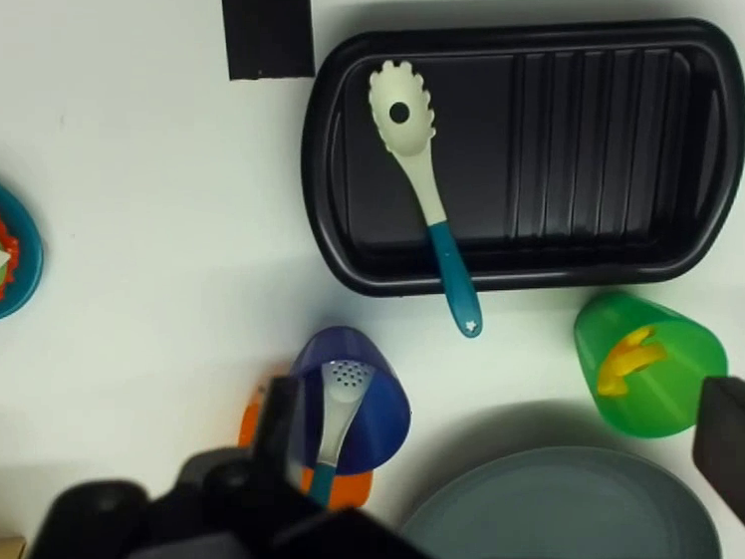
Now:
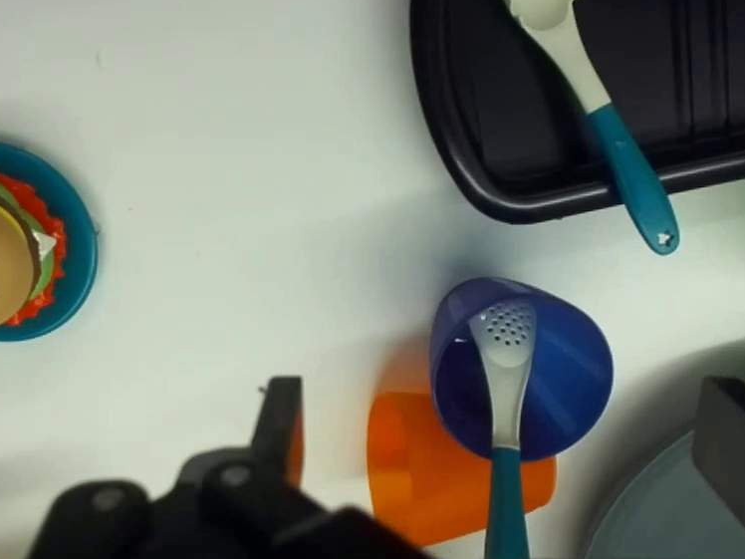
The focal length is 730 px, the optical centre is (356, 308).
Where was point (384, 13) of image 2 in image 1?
[288, 120]
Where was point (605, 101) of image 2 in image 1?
[442, 218]
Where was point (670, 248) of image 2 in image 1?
[475, 333]
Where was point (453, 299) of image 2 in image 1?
[315, 342]
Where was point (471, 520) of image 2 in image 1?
hidden
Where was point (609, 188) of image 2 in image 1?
[439, 281]
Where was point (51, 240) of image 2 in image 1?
[6, 255]
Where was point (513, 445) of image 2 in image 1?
[332, 463]
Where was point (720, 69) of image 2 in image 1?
[541, 201]
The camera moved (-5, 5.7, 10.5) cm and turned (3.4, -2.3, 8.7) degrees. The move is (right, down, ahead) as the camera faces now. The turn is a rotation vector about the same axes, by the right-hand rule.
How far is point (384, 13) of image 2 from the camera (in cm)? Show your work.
Same point in image 1: (288, 120)
Lens distortion: small
Without the rotation = (288, 120) rotated by (-3.4, 2.3, -8.7) degrees = (294, 176)
Shift in y = 176 − 13 = 163 px
Pixels from centre = 176 − 308 = -132 px
Depth = (focal length × move down − pixels from centre × move ahead) ÷ shift = (730 × 5.7 − (-132) × 10.5) ÷ 163 = (4161 − (-1386)) ÷ 163 = 5547 ÷ 163 = 34.0 cm
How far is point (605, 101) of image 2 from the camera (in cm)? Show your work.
Same point in image 1: (442, 218)
Lens distortion: small
Without the rotation = (442, 218) rotated by (-3.4, 2.3, -8.7) degrees = (460, 247)
Shift in y = 247 − 101 = 146 px
Pixels from centre = 247 − 308 = -61 px
Depth = (focal length × move down − pixels from centre × move ahead) ÷ shift = (730 × 5.7 − (-61) × 10.5) ÷ 146 = (4161 − (-640.5)) ÷ 146 = 4801.5 ÷ 146 = 32.9 cm
